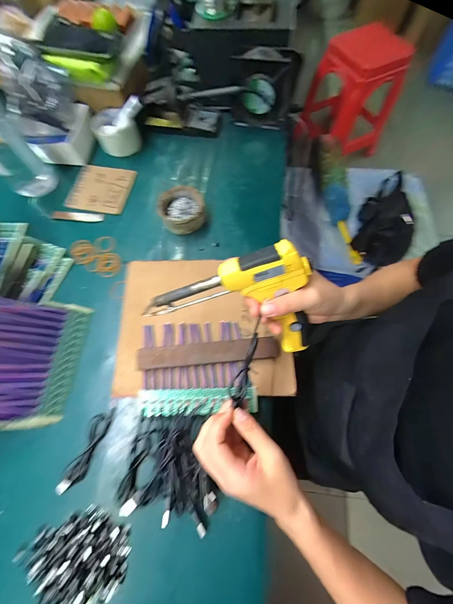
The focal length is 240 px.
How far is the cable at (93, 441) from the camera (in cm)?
32.7
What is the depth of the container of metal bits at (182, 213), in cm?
44.7
